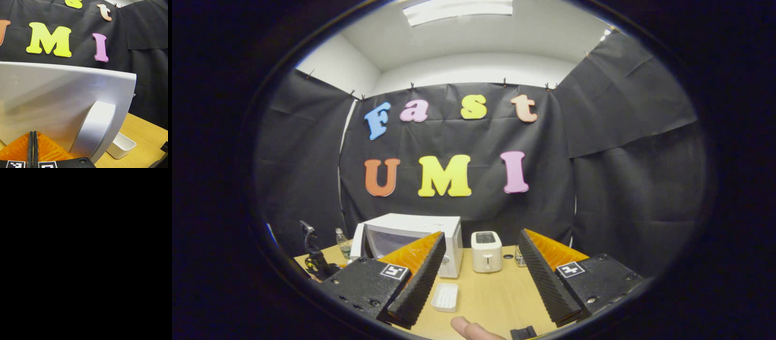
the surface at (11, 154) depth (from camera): 6.9 cm
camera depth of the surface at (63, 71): 13.4 cm
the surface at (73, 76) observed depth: 13.1 cm
